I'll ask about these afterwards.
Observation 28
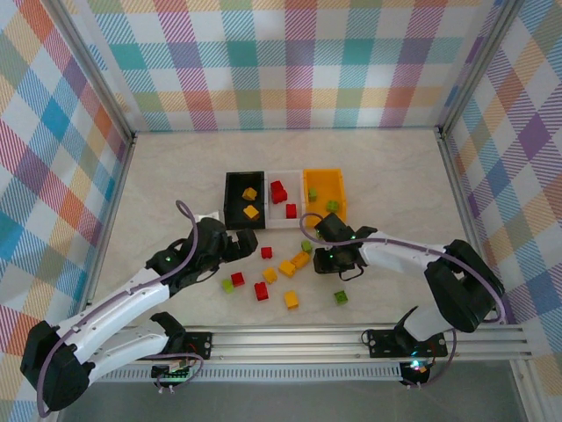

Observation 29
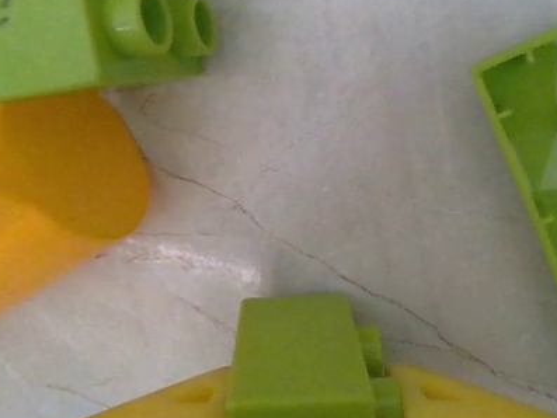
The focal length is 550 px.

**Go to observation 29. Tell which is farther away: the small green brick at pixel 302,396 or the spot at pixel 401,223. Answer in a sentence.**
Between the small green brick at pixel 302,396 and the spot at pixel 401,223, the object deeper in the scene is the spot at pixel 401,223.

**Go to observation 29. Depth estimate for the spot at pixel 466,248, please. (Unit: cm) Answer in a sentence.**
Measured from the camera, the spot at pixel 466,248 is 9.3 cm away.

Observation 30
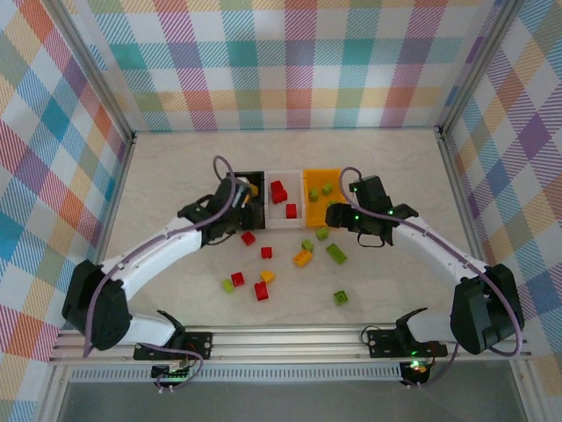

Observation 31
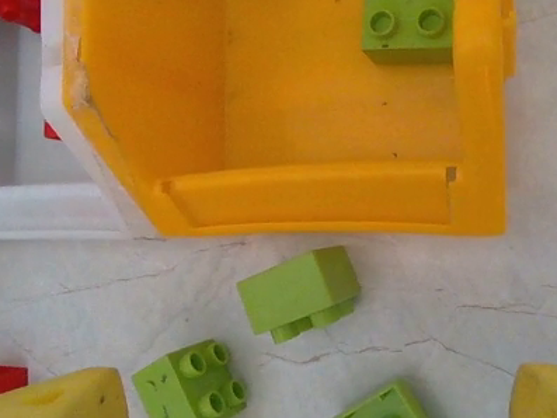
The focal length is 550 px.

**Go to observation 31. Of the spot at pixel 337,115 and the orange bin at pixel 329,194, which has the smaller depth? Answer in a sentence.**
Comparing the spot at pixel 337,115 and the orange bin at pixel 329,194, the smaller distance from the camera belongs to the orange bin at pixel 329,194.

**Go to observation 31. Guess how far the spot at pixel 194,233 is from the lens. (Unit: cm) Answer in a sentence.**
The range from the camera to the spot at pixel 194,233 is 19.6 cm.

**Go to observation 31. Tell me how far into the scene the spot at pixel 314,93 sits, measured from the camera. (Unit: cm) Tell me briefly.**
The depth of the spot at pixel 314,93 is 21.1 cm.

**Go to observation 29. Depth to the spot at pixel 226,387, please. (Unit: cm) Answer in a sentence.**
The estimated depth of the spot at pixel 226,387 from the camera is 8.0 cm.

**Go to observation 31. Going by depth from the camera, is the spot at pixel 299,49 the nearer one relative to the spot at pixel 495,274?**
No.

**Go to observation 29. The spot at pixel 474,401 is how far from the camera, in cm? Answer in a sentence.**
The range from the camera to the spot at pixel 474,401 is 7.5 cm.

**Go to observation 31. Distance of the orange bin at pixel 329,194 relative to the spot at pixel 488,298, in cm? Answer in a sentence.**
In the real scene, the spot at pixel 488,298 and the orange bin at pixel 329,194 are separated by 6.9 cm, point to point.

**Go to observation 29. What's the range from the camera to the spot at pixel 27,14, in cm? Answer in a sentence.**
The camera is separated from the spot at pixel 27,14 by 7.0 cm.

